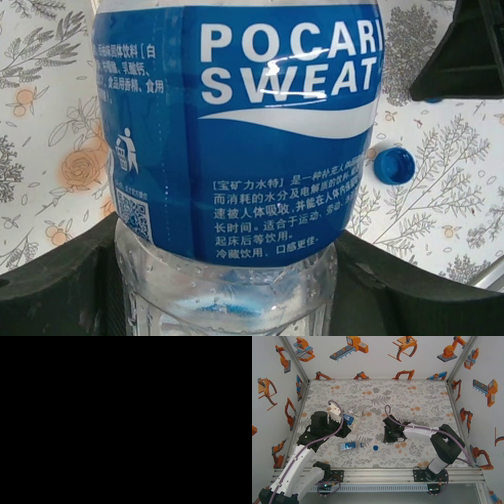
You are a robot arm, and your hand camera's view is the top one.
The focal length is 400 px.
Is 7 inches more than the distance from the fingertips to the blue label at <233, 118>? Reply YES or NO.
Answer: YES
